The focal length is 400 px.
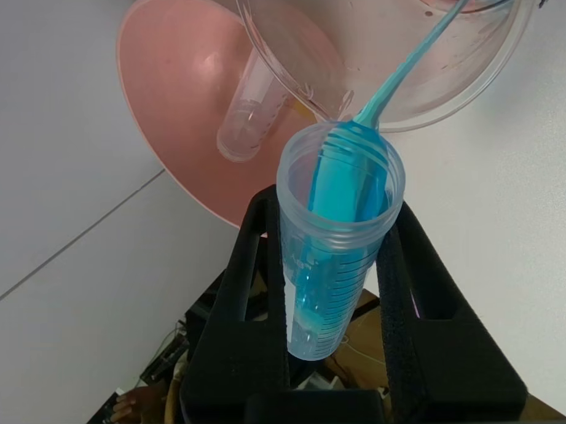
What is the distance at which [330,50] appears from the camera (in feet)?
0.691

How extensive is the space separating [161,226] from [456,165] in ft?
1.247

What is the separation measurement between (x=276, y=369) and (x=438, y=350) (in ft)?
0.096

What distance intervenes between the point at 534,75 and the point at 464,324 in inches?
6.36

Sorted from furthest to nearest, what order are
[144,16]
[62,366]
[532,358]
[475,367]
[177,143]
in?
[62,366] → [532,358] → [177,143] → [144,16] → [475,367]

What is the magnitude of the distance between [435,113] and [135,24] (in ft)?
0.569

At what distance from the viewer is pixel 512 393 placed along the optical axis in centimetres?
6.2

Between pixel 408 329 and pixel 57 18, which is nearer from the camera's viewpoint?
pixel 408 329

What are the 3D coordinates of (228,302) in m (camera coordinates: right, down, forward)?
(-0.012, 0.019, 0.085)

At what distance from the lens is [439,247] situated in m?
0.289

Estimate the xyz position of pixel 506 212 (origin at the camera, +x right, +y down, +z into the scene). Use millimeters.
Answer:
(137, 0, 237)

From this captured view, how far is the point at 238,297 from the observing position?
3.39 inches

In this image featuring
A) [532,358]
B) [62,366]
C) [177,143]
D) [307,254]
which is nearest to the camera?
[307,254]

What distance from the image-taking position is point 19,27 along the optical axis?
240 millimetres

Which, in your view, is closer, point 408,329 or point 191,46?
point 408,329

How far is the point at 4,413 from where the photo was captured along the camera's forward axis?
0.433 meters

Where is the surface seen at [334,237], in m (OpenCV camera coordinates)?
(0.013, 0.006, 0.102)

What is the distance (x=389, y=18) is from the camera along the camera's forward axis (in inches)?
8.16

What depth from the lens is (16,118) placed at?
26.8 centimetres

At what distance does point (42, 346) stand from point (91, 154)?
0.229m

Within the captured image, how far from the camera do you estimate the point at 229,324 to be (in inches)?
3.11

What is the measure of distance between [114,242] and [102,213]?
5.7 cm

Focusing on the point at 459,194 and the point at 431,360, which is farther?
the point at 459,194
